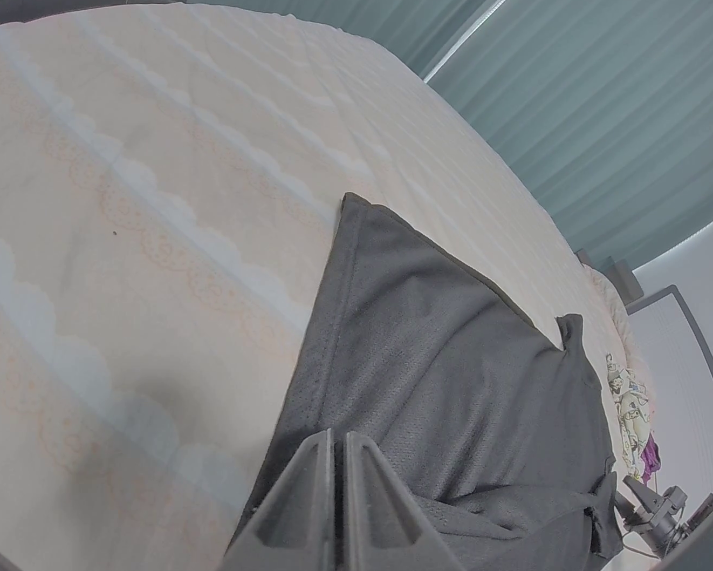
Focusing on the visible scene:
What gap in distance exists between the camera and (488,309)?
0.792 ft

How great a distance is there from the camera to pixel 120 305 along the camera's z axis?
3.30 inches

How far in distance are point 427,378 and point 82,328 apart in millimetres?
166

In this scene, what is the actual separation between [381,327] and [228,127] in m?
0.172

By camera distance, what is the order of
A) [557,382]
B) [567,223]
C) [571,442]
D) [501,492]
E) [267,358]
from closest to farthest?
[267,358], [501,492], [571,442], [557,382], [567,223]

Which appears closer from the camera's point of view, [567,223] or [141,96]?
[141,96]

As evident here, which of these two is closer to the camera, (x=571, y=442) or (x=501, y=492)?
(x=501, y=492)

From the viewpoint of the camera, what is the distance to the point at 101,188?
0.096 m

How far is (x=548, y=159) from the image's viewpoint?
4.166 feet

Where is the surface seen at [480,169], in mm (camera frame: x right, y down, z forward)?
(298, -277, 614)

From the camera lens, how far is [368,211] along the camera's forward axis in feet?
0.638

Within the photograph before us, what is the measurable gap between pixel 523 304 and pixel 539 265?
24.9 cm

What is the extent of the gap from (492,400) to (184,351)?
0.197 m

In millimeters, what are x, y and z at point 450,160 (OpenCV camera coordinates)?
(169, -224, 466)

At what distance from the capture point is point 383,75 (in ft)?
1.864

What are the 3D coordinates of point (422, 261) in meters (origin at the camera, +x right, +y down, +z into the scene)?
(0.048, -0.018, 0.203)

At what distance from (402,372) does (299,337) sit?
58 millimetres

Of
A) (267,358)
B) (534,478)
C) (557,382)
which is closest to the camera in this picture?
(267,358)

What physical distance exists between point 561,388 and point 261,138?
40.1 cm

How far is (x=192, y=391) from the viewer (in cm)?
8.7

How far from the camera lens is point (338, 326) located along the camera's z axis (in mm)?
135

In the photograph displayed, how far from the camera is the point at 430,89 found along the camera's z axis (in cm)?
93.9

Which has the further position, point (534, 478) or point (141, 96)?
point (534, 478)
